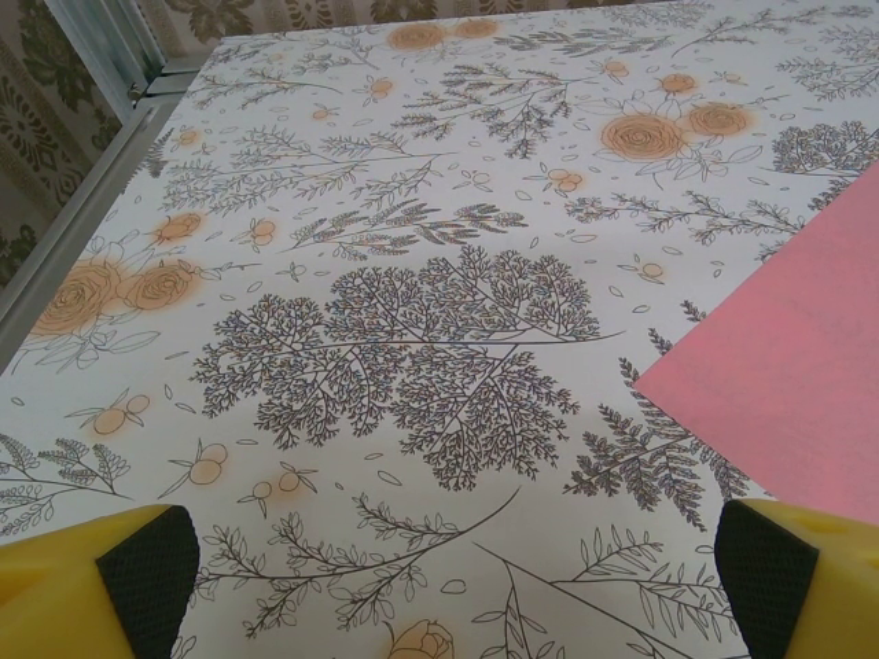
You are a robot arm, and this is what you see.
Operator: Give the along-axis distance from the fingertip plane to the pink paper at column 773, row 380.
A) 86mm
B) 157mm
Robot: A) 86mm
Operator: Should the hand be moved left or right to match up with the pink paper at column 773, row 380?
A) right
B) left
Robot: A) right
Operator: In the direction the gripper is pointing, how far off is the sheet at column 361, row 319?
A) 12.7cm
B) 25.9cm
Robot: A) 12.7cm
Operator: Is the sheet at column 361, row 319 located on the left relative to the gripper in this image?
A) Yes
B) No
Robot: A) Yes
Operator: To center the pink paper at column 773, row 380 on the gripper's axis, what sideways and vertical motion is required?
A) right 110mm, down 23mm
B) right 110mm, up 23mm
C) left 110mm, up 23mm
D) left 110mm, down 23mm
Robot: A) right 110mm, down 23mm
